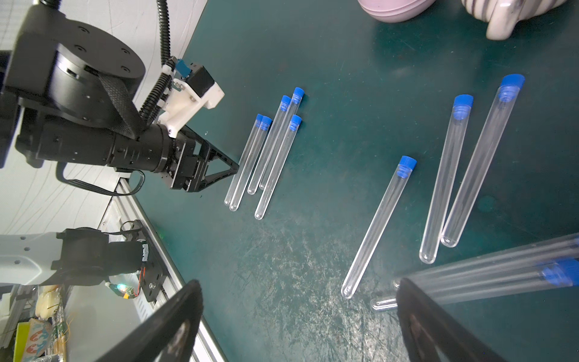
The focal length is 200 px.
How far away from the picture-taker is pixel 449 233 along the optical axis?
20.0 cm

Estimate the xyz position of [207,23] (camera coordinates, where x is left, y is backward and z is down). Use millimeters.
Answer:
(256, -584, -410)

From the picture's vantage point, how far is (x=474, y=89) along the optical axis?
217mm

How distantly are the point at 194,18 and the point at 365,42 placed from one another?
22.39 inches

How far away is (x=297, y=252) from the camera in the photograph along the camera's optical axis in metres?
0.28

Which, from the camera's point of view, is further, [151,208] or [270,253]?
[151,208]

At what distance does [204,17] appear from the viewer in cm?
60.2

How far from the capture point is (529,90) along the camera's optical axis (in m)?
0.19

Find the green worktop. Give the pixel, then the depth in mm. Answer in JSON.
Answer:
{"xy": [344, 94], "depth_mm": 297}

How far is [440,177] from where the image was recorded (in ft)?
0.70

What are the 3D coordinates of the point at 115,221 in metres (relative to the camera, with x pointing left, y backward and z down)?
(0.521, -0.583, 0.121)

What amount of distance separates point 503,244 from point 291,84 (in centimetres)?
33.0

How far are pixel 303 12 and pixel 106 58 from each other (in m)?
0.33

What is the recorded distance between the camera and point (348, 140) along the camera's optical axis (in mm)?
277

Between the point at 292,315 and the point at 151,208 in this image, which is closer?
the point at 292,315

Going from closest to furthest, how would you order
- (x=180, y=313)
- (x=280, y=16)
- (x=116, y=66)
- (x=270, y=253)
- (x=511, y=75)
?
1. (x=180, y=313)
2. (x=116, y=66)
3. (x=511, y=75)
4. (x=270, y=253)
5. (x=280, y=16)

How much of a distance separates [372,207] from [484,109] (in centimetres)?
14.6

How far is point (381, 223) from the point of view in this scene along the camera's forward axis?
0.761 feet
